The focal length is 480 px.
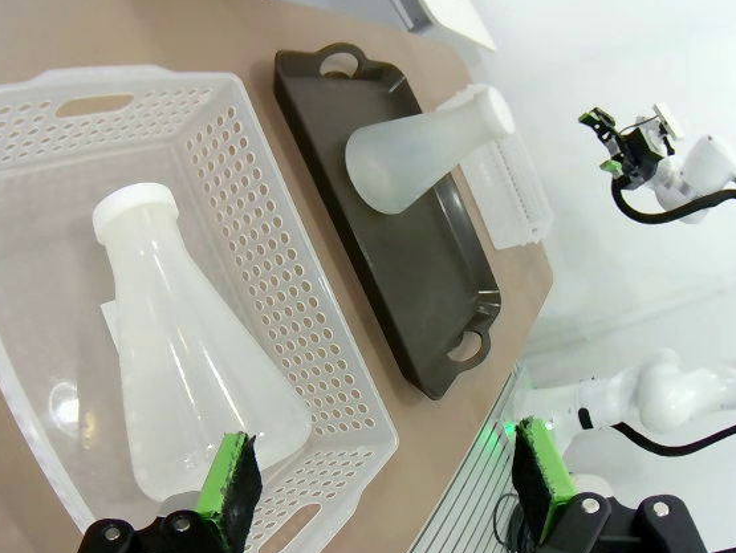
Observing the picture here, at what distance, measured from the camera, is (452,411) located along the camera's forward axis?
1.799 feet

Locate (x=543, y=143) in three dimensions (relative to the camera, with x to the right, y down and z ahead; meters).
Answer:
(0.643, -0.493, 1.647)

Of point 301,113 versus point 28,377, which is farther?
point 301,113

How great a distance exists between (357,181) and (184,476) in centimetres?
36.5

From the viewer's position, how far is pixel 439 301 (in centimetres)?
58.6

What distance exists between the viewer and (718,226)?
139.8 centimetres

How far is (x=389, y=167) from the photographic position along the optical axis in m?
0.48

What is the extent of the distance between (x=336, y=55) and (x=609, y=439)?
179.6cm

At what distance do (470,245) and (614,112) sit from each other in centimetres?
121.0

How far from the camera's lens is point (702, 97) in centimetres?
130.3

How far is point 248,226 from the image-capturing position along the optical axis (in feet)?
1.08

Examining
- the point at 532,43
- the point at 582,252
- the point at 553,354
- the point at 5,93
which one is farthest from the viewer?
the point at 553,354

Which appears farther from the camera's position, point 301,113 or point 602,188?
point 602,188

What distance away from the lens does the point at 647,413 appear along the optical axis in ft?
2.68

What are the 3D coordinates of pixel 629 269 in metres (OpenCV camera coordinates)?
(0.974, -0.034, 1.611)

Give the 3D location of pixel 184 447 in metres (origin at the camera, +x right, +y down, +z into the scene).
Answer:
(-0.088, 0.081, 0.209)

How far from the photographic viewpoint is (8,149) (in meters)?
0.21

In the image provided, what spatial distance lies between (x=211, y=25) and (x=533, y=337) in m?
1.75

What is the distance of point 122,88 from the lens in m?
0.23

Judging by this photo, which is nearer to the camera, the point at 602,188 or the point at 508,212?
the point at 508,212

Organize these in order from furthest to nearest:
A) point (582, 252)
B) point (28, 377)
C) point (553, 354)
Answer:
1. point (553, 354)
2. point (582, 252)
3. point (28, 377)

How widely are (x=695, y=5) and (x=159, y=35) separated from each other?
1.74 metres

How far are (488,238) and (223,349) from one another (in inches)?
25.21
